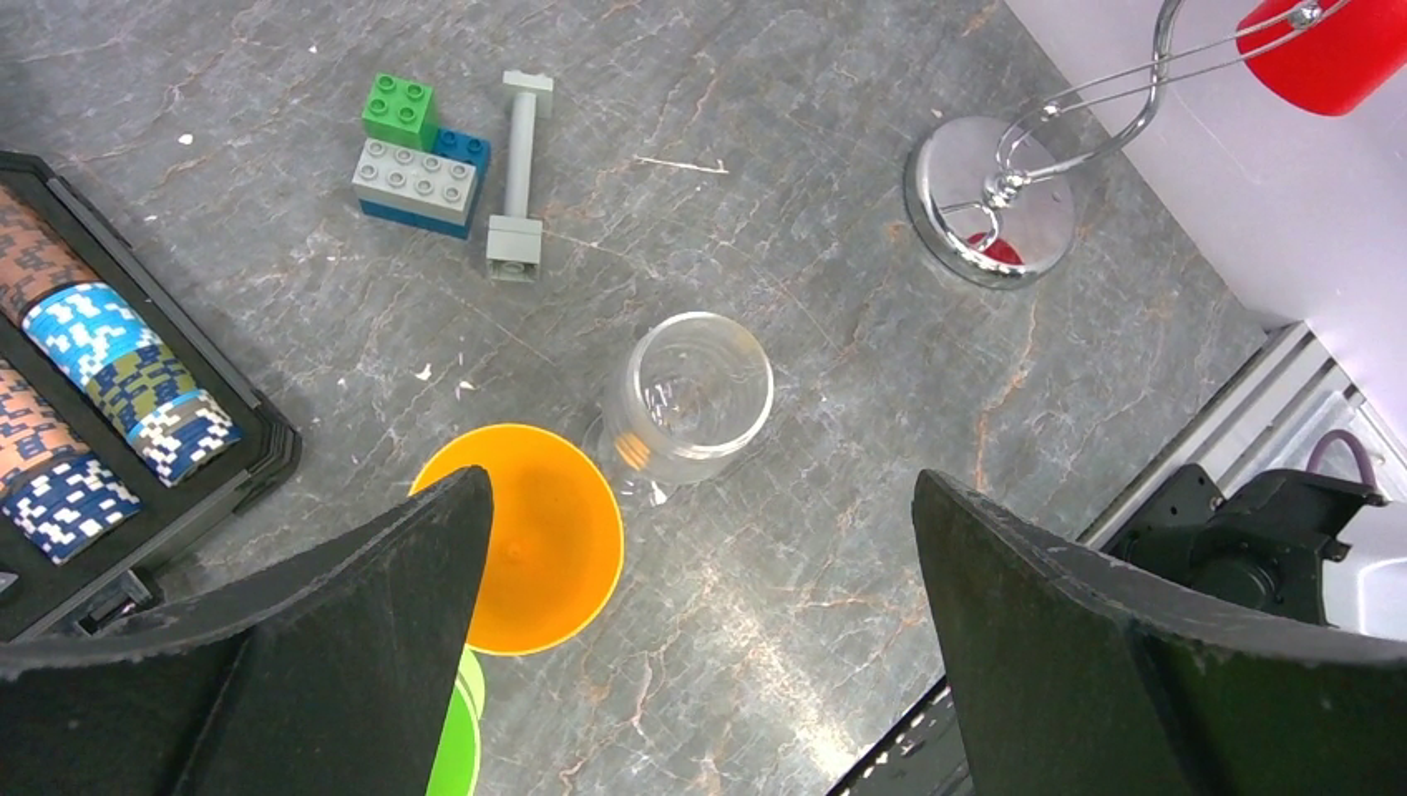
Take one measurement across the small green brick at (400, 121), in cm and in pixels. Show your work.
True span ≈ 3.7 cm
Opposite edges: (394, 144), (412, 82)
Apparent span = √((412 − 394)² + (144 − 82)²) = 65 px
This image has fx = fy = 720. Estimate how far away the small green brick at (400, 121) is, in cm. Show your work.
Distance from the camera = focal length × true span ÷ apparent span = 720 × 3.7 ÷ 65 = 41.0 cm
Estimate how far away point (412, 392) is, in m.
0.429
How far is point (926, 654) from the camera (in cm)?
47.1
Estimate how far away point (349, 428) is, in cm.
41.5
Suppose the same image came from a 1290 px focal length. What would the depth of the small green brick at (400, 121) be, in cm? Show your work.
Distance from the camera = focal length × true span ÷ apparent span = 1290 × 3.7 ÷ 65 = 73.4 cm
